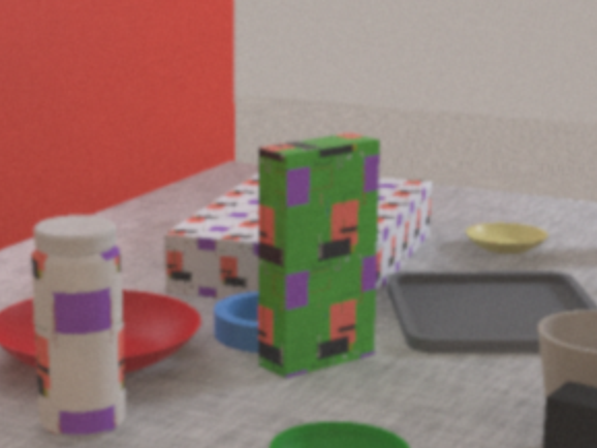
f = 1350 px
[INFO] point (133,296) camera depth: 46 inches.
[INFO] point (281,285) distance to camera: 42 inches.
[INFO] depth order point (207,292) vs point (112,321) - farther: Point (207,292).
[INFO] point (209,442) distance from point (207,292): 13 inches.
[INFO] distance from camera to point (209,442): 37 inches.
